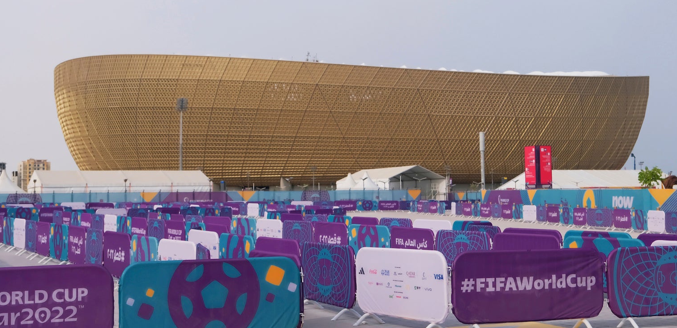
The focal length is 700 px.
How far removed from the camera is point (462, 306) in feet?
27.5

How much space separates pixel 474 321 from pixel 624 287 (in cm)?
213

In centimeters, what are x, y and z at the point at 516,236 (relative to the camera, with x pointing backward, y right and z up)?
(-1153, 292, -119)

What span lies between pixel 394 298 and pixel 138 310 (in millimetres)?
3223

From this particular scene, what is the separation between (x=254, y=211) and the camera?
43.8 meters

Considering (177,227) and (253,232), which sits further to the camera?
(253,232)

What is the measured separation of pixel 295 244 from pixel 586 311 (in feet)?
13.9

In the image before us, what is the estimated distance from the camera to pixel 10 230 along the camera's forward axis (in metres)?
23.5

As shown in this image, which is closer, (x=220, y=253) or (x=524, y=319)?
(x=524, y=319)

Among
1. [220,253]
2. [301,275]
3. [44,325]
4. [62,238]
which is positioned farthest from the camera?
[62,238]

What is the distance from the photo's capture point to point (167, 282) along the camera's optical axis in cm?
765

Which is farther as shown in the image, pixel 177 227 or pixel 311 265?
pixel 177 227

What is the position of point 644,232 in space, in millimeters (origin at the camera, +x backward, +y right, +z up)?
(-29313, 12731, -2837)

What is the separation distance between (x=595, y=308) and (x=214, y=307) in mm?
4788

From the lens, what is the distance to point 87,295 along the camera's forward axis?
7.36 meters

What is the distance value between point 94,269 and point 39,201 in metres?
51.4

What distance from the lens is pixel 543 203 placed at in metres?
46.0

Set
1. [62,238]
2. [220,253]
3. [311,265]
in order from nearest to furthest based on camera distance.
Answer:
1. [311,265]
2. [220,253]
3. [62,238]

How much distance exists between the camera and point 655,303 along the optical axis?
30.1ft

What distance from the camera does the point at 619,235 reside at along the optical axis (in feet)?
37.9

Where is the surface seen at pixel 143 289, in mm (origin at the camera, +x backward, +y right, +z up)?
(-7543, -2094, -1349)

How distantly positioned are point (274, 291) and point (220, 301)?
672mm

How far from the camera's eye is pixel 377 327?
9.04 metres
